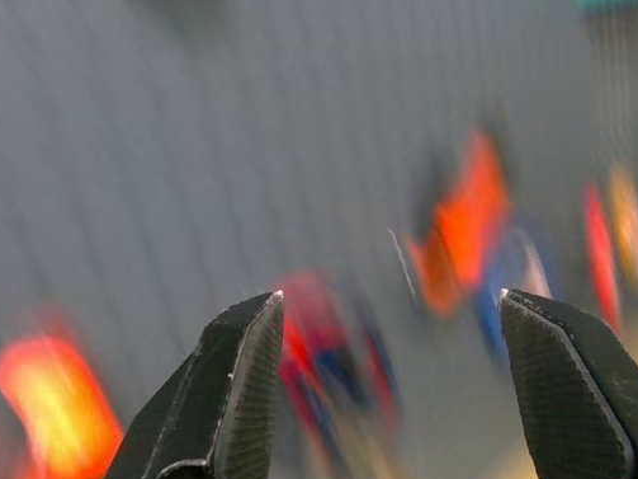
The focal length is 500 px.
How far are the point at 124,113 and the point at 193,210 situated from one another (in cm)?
5.8

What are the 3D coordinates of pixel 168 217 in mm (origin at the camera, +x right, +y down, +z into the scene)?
(-79, -11, 269)

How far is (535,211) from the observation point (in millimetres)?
477

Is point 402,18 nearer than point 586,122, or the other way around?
point 402,18

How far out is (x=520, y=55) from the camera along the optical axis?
44.8 centimetres

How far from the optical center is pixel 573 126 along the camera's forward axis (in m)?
0.513

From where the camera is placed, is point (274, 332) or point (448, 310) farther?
point (448, 310)

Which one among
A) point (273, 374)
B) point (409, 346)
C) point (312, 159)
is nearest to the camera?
point (273, 374)

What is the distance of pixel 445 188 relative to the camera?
399 millimetres

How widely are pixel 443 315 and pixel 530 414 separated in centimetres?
32.7

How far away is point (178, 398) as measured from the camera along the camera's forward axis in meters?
0.070

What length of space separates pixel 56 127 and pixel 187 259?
0.291 ft

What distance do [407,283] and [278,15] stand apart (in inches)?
8.08

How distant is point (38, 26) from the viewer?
22.9 cm

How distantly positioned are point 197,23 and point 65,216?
121 mm

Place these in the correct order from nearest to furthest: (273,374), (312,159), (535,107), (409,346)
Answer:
(273,374), (312,159), (409,346), (535,107)

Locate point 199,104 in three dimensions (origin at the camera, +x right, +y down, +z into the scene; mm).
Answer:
(-63, -72, 275)

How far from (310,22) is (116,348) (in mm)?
220

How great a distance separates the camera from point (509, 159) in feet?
1.465

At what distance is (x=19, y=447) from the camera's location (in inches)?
9.18

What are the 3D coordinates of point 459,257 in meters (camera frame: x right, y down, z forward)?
(0.118, 0.015, 0.414)

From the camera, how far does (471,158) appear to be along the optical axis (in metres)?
0.415

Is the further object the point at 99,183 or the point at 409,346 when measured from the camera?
the point at 409,346
